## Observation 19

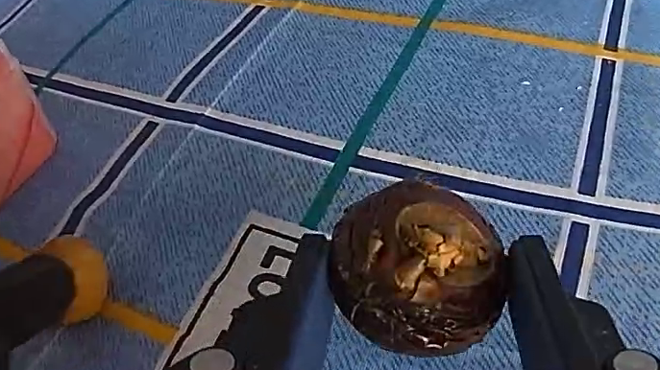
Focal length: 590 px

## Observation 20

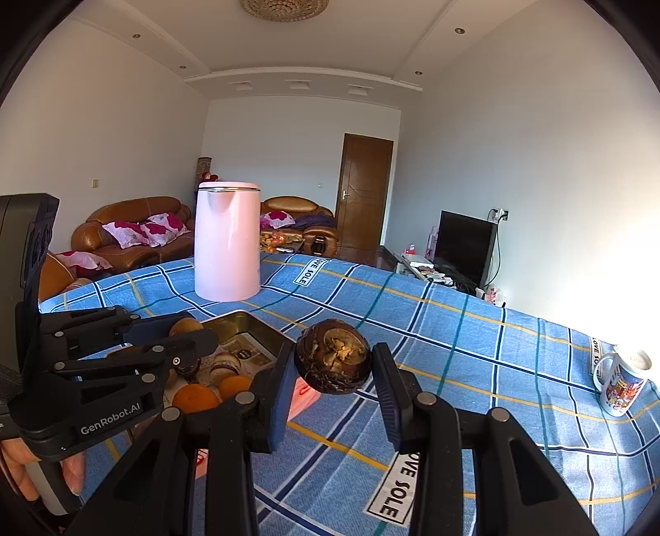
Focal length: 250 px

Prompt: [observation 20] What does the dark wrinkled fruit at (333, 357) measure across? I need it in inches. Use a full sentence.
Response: The dark wrinkled fruit at (333, 357) is roughly 1.3in across.

